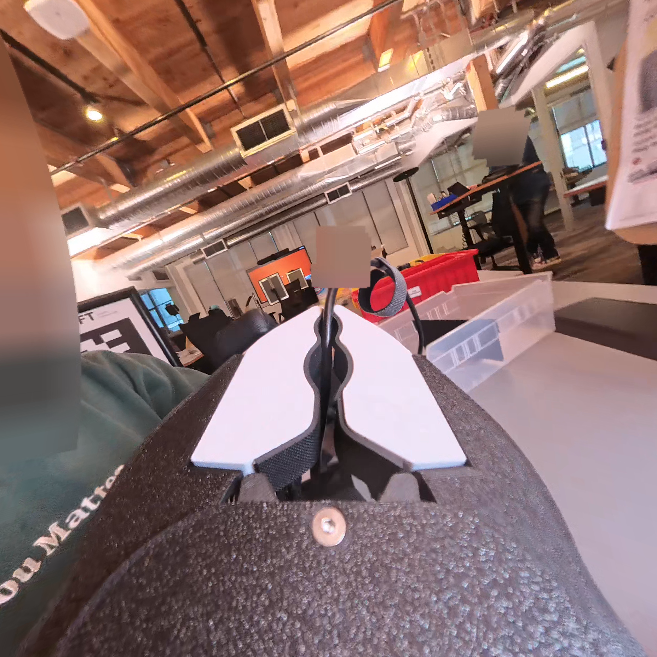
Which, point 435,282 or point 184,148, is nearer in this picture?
point 435,282

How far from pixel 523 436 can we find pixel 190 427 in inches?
13.88

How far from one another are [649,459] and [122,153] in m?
5.058

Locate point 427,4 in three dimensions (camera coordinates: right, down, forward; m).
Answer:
(1.120, -3.655, 3.201)

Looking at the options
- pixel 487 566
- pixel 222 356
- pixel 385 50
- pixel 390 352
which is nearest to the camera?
pixel 487 566

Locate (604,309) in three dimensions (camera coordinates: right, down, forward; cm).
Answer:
(47.4, -3.3, 48.8)

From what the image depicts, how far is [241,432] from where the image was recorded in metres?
0.070

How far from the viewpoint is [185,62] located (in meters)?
2.855

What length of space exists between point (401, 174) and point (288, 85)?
80.93 inches

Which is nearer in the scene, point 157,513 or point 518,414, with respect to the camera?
point 157,513

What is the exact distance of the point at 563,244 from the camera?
4.229m

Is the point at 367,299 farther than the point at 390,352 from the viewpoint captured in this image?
Yes

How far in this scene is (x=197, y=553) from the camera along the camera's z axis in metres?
0.046

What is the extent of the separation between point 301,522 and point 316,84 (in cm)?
486.0

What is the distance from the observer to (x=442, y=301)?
2.110 ft

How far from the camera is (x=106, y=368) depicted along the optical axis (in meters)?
0.360

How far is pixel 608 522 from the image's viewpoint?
20.6cm

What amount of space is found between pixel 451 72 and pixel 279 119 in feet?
7.124

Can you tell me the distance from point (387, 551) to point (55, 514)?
319 millimetres

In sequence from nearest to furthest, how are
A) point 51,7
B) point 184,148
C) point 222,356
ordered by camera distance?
point 222,356 → point 51,7 → point 184,148

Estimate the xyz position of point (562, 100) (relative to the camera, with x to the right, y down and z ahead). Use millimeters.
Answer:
(3909, -3810, 4737)

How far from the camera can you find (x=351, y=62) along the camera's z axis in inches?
142.57

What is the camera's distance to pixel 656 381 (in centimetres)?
30.5
